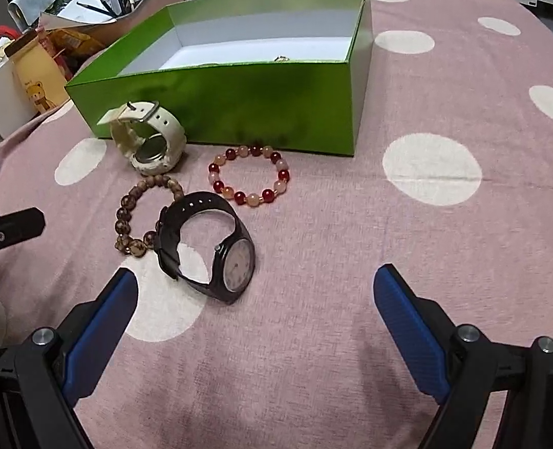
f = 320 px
> Which of the two, the green box @ (221, 107) or pixel (475, 34), is further from the camera? Reply in plain English.
Pixel (475, 34) is the farther one.
> I'm trying to tell which is farther from the camera, pixel (293, 114) or pixel (105, 402). Reply in plain English.
Pixel (293, 114).
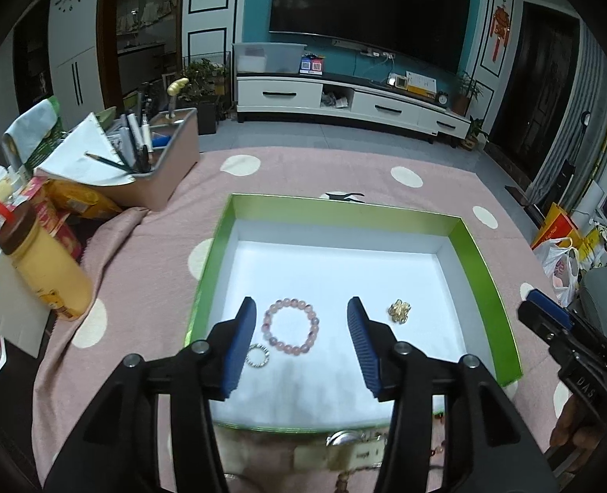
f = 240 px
> Which of the two, the gold flower brooch @ (399, 310) or the pen caddy @ (160, 166), is further from the camera? Reply in plain English.
The pen caddy is the farther one.
> I'm trying to tell which is farther from the camera, the green box @ (211, 263) or pixel (373, 347). Reply in plain English.
The green box @ (211, 263).
